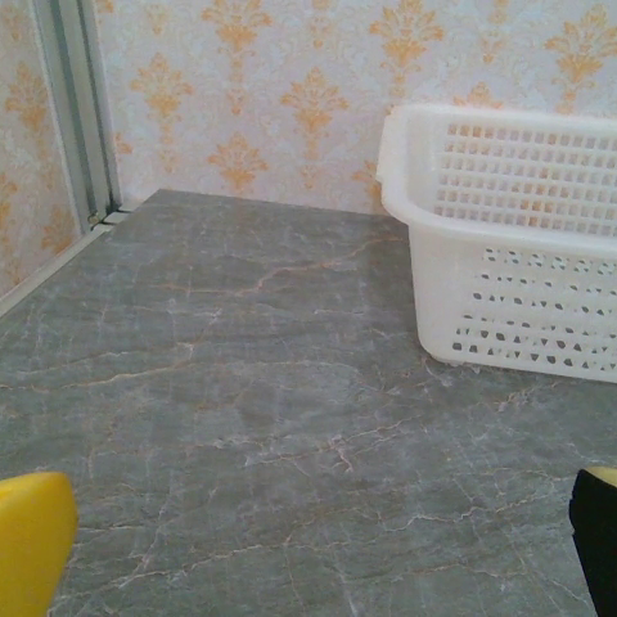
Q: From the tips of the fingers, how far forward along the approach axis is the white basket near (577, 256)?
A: About 14.0 cm.
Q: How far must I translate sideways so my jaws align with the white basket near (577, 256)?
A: My estimate is 11.2 cm right.
